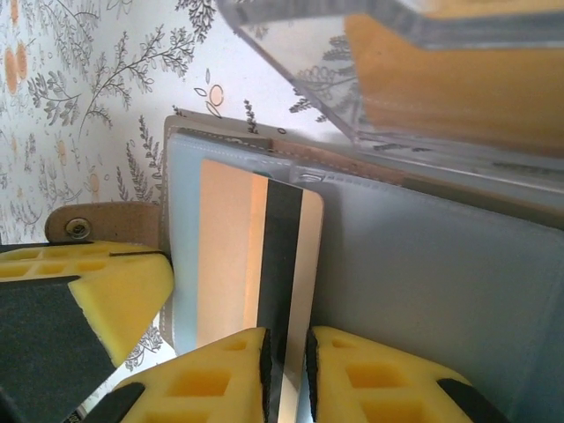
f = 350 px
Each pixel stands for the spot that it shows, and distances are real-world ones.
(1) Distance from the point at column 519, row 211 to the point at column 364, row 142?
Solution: Roughly 36 millimeters.
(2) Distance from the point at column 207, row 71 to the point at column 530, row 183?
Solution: Roughly 104 millimeters.
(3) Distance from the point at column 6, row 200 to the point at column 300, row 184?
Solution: Roughly 433 millimeters.
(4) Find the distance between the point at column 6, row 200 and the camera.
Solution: Looks like 382 millimeters.
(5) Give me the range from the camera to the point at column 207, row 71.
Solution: 122 millimeters or so.
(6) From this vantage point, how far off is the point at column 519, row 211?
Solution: Maybe 61 millimeters.
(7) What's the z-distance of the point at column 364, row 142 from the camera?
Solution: Close to 84 millimeters.
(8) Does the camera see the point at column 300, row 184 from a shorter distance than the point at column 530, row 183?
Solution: No.
